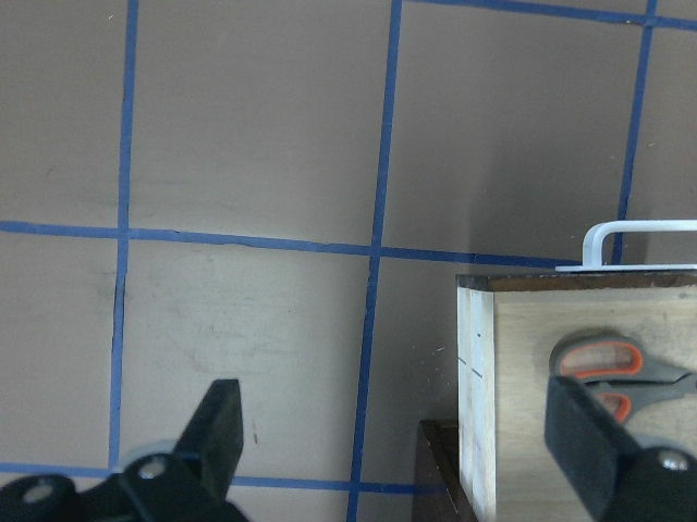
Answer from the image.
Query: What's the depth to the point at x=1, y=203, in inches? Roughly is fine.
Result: Approximately 19 inches
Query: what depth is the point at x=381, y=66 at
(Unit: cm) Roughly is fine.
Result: Approximately 48 centimetres
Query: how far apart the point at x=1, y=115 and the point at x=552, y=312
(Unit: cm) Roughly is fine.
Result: Approximately 51 centimetres
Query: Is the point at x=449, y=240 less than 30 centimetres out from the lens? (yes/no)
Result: No
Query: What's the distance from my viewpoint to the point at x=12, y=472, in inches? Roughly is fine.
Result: Approximately 20 inches
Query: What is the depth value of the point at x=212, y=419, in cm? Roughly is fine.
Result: Approximately 12 centimetres
